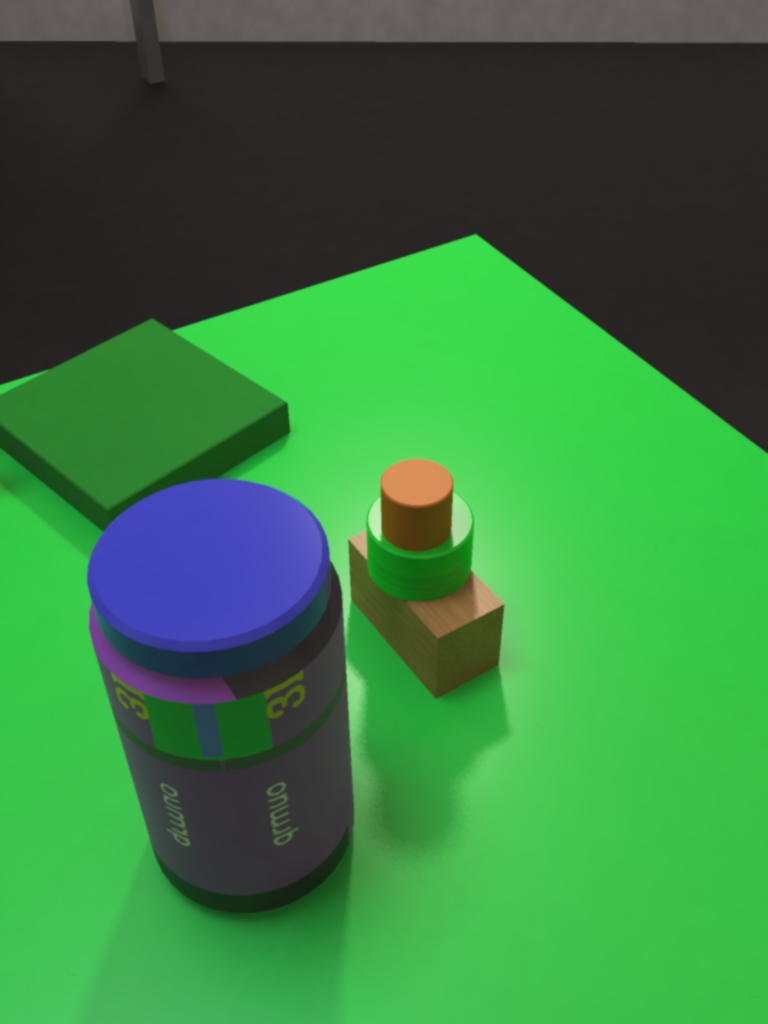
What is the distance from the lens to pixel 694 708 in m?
0.445

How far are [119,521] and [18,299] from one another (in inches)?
77.66

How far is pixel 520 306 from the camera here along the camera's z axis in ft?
2.174

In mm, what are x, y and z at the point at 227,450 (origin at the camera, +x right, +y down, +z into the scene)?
(-77, -30, 546)

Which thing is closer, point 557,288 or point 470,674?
point 470,674

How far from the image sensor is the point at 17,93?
112.99 inches

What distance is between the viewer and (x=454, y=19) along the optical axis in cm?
305.8

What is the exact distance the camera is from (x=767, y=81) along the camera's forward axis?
287.3 centimetres

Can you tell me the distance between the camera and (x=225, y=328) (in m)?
0.649

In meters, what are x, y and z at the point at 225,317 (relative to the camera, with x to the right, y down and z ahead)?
(-0.094, -0.116, 0.658)

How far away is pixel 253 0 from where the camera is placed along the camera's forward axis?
119.80 inches

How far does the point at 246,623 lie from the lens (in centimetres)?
29.2

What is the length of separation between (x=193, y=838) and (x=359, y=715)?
0.364 feet

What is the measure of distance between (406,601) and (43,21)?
3165mm

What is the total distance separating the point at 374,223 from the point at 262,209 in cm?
25.2

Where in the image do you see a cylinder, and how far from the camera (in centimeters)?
[416, 504], 40.5 centimeters

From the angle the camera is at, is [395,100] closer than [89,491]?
No

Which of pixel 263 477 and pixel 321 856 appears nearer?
pixel 321 856

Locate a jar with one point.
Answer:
[228,688]
